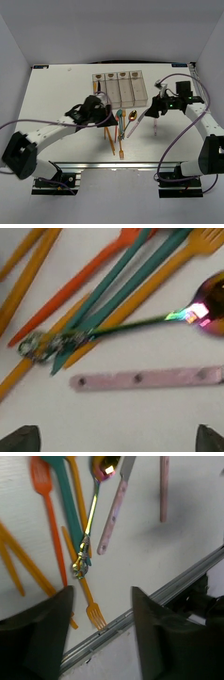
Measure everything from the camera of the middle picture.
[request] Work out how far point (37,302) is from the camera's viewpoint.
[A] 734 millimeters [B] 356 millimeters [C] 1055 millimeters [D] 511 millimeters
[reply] B
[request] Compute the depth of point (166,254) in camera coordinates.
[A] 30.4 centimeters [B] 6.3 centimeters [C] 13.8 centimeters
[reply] A
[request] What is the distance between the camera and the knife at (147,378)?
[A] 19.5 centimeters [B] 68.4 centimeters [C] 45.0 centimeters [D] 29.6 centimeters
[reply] D
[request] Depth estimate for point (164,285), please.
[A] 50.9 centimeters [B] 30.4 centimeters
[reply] B
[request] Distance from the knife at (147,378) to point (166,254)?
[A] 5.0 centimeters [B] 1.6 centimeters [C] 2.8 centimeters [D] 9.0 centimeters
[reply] D
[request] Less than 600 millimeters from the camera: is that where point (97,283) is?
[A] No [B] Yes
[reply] B
